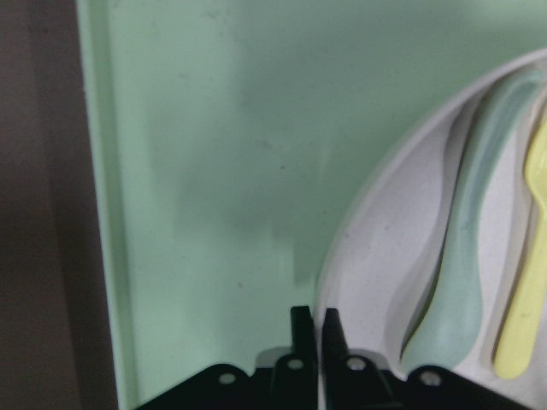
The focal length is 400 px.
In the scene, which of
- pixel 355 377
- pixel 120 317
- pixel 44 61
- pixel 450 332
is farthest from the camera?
pixel 450 332

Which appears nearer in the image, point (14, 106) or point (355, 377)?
point (355, 377)

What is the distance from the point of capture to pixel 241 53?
0.470ft

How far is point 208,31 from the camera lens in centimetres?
13.8

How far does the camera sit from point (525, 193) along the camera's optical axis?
17.9cm

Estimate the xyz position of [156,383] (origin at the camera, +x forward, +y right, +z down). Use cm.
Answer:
(17.2, -5.2, 7.8)

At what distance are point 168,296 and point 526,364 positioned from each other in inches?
7.47

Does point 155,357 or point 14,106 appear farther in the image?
point 155,357

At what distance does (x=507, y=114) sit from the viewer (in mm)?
159

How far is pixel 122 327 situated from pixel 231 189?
0.073 metres

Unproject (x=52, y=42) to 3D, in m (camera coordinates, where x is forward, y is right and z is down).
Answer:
(0.136, -0.078, -0.056)

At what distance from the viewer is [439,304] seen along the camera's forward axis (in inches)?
7.11

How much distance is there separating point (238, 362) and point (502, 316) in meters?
0.137

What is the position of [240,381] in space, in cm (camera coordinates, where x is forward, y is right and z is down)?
(10.6, -1.0, 4.8)

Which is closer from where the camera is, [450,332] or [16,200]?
[16,200]

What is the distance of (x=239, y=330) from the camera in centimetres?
17.7

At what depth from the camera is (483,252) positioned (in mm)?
184

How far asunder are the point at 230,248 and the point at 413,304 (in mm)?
90

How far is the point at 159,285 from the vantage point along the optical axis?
162 millimetres

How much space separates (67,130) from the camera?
0.144 metres

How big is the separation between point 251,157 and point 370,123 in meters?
0.050

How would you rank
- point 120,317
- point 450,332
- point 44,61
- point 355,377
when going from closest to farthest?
point 355,377, point 44,61, point 120,317, point 450,332

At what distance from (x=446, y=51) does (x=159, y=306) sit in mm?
159
